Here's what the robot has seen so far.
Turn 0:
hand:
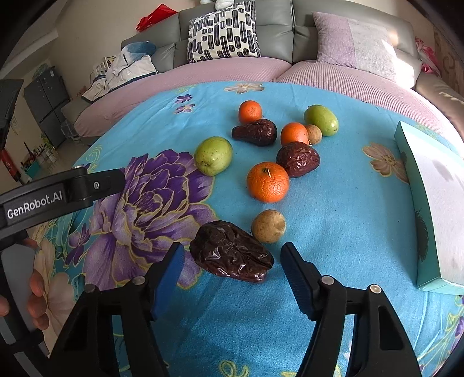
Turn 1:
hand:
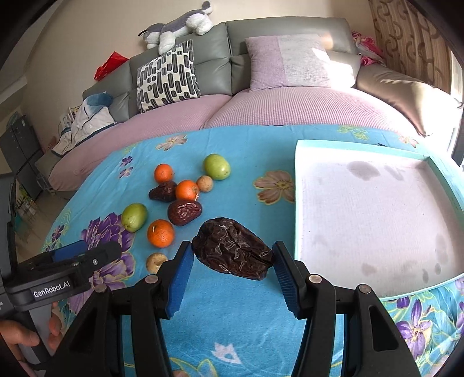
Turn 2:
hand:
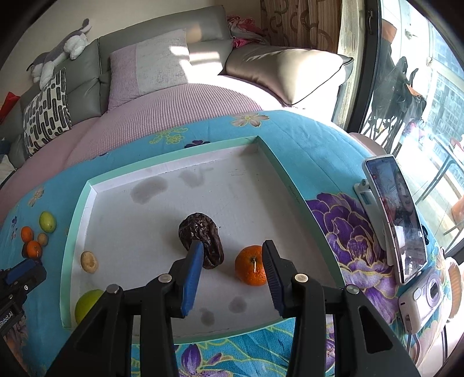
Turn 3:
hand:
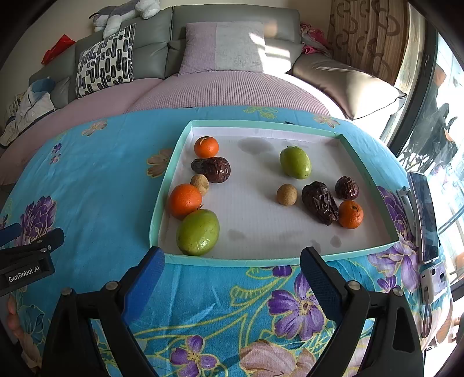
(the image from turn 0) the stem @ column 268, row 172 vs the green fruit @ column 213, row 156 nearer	stem
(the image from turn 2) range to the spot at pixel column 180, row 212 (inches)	8.3
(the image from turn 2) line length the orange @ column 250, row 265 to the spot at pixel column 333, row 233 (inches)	4.2
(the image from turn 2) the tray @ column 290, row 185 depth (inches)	7.8
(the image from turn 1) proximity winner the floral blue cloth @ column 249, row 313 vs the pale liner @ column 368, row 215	floral blue cloth
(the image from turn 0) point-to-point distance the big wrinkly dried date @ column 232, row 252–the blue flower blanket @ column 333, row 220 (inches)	3.5
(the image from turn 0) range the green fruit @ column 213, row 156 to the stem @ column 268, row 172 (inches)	2.2
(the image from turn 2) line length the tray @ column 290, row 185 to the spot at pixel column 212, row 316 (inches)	6.4
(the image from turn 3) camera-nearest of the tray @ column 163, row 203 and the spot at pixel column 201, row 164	tray @ column 163, row 203
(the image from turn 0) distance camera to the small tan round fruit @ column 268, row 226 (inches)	4.7
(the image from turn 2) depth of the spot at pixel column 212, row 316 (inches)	5.4
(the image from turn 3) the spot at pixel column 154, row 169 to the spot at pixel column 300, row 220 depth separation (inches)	2.0
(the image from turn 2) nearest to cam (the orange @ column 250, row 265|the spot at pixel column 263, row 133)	orange @ column 250, row 265
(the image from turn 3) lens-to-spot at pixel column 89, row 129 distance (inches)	13.7
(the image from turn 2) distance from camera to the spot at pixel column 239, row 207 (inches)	8.3
